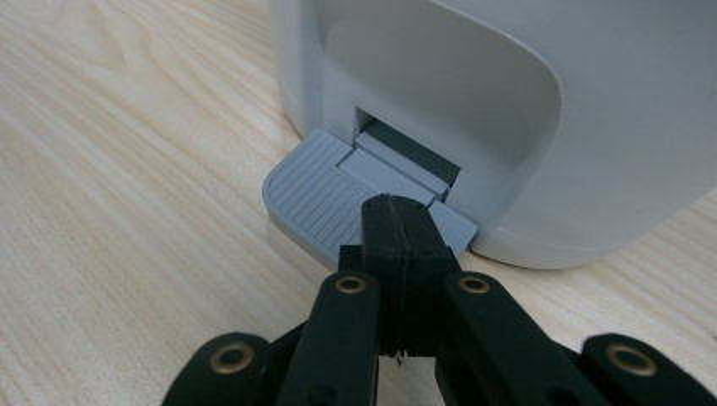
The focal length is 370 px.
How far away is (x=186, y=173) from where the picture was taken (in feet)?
0.457

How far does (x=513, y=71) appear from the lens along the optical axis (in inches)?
2.99

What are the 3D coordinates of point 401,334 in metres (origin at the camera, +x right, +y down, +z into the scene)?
(0.009, 0.027, 0.075)

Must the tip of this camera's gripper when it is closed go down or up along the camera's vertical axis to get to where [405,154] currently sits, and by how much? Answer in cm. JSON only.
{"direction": "up", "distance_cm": 2.4}

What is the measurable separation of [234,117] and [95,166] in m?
0.056

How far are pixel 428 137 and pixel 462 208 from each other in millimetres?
27

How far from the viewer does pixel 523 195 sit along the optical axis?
97 millimetres

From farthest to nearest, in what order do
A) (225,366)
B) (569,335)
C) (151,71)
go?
(151,71), (569,335), (225,366)

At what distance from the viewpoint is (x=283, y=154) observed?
15.0cm

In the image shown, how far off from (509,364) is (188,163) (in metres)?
0.132

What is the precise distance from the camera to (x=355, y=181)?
0.128m

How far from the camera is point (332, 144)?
134 millimetres

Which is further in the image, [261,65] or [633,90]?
[261,65]

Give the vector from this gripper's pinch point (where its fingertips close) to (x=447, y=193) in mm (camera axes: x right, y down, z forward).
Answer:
(22, -10, 15)

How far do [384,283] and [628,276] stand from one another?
0.111 m

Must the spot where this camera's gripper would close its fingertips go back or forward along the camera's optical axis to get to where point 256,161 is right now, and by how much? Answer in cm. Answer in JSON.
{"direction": "forward", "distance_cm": 3.4}

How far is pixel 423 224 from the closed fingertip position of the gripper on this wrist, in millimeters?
30

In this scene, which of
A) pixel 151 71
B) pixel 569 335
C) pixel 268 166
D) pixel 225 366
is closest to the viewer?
pixel 225 366

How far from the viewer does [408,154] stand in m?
0.132

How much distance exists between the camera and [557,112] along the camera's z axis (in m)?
0.076

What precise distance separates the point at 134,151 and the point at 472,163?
0.127 metres

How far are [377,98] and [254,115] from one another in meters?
0.071

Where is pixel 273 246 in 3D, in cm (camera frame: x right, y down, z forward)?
(-2.9, 1.5, 12.5)

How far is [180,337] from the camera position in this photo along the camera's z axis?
104 mm

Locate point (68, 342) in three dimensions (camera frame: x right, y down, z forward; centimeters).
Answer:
(-8.0, 3.9, 10.0)

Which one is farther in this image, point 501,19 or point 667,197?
point 667,197

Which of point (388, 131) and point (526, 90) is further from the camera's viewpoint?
point (388, 131)
